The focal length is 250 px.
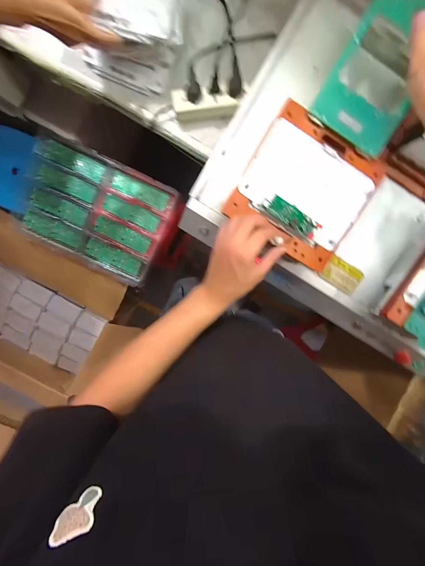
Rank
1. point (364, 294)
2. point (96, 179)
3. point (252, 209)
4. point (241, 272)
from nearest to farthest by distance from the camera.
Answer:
point (241, 272)
point (252, 209)
point (364, 294)
point (96, 179)

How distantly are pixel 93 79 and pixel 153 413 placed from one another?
0.700 m

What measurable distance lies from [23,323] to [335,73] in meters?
1.484

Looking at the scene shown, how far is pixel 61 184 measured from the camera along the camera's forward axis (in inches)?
33.55

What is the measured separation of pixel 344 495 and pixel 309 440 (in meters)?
0.055

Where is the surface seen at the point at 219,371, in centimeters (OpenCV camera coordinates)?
(0.9, 12.1, 33.7)

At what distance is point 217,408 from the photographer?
320 mm

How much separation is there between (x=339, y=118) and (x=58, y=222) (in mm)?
888

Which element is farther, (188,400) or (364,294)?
(364,294)

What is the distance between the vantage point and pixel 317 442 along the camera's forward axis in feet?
0.975

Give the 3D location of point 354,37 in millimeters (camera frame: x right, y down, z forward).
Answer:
(205, -356, 357)

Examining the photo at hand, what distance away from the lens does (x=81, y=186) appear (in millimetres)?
844

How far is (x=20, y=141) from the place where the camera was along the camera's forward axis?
84.8 cm

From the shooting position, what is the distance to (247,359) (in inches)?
13.82

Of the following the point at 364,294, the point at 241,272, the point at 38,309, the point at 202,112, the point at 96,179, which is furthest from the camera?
the point at 38,309

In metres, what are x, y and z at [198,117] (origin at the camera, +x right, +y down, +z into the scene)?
(-0.031, -0.369, 0.549)

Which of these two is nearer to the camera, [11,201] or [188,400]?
[188,400]

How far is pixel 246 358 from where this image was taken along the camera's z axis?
35.1cm

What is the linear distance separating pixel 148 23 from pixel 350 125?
41.2 centimetres

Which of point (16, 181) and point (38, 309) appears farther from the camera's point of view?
point (38, 309)

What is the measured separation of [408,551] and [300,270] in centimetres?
36.8

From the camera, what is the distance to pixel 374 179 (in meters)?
0.400

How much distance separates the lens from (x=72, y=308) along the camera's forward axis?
117.3 cm
